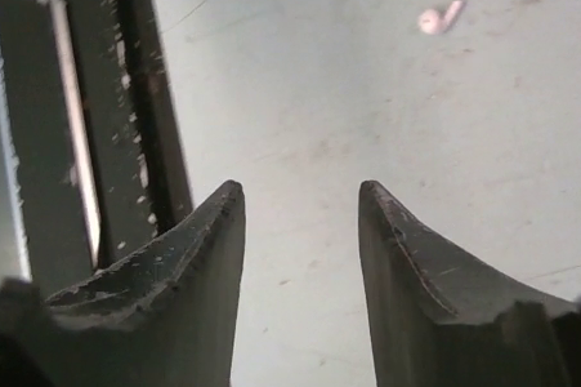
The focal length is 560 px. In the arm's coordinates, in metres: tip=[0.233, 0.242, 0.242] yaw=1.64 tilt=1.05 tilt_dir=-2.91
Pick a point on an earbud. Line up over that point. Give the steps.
Earbud: at (436, 22)
Where the gripper would land: (401, 198)
Gap right in the picture ≈ 0.028 m
Gap up in the picture ≈ 0.114 m
Picture right, in the arm's axes = (cos(yaw), sin(yaw)) = (cos(1.64), sin(1.64)) = (-0.069, 0.998)
Picture up, in the arm's axes = (-sin(yaw), cos(yaw)) = (-0.998, -0.069)
Move = gap right * picture right + gap up * picture up = 0.028 * (-0.069, 0.998) + 0.114 * (-0.998, -0.069) = (-0.116, 0.020) m
New position = tip + move = (0.233, 0.242) + (-0.116, 0.020) = (0.117, 0.262) m
Length of the move = sqrt((-0.116)^2 + 0.020^2) = 0.118 m
Lined up before moving (within 0.02 m)? 0.118 >= 0.02, so no
